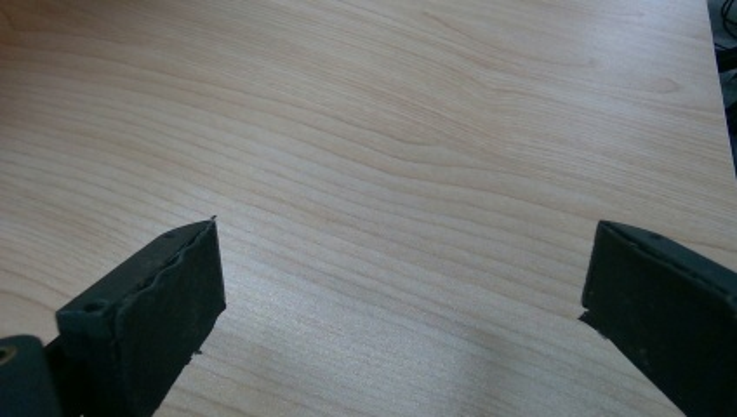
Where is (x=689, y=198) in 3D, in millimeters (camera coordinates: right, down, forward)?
(135, -4, 157)

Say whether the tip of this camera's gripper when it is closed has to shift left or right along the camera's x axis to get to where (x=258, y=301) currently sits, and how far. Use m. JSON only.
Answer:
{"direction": "left", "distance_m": 0.045}

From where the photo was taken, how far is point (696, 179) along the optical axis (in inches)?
6.40

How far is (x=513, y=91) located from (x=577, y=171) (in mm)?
52

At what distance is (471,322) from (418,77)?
12.0 centimetres

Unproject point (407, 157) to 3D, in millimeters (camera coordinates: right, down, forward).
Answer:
(17, -22, 160)

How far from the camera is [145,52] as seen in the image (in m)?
0.18

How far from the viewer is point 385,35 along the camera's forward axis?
20.3 centimetres

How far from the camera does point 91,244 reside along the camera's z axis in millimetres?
132

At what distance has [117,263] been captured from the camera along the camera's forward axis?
0.13 metres

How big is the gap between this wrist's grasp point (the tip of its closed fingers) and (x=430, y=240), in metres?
0.03

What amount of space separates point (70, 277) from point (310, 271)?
80 mm

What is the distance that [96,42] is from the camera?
0.19 meters

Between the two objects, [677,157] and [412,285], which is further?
[677,157]

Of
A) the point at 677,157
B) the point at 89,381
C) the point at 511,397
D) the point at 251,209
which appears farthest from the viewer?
the point at 677,157

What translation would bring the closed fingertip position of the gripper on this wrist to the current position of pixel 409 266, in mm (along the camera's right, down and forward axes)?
(6, 12, 22)

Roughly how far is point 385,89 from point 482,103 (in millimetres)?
47

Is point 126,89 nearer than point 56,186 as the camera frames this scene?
No

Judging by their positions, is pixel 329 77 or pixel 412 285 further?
pixel 329 77

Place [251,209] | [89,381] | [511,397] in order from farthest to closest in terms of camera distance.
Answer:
[251,209] → [511,397] → [89,381]

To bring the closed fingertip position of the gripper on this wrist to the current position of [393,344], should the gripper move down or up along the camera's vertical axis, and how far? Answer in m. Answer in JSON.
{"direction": "down", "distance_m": 0.035}

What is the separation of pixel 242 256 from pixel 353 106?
85 mm

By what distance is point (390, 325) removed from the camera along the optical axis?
0.12 m

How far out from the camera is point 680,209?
15.4 centimetres

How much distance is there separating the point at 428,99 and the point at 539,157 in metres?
0.06

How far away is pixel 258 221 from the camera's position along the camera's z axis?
14.0cm

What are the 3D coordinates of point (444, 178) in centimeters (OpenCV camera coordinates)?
(3.2, -1.3, 15.6)
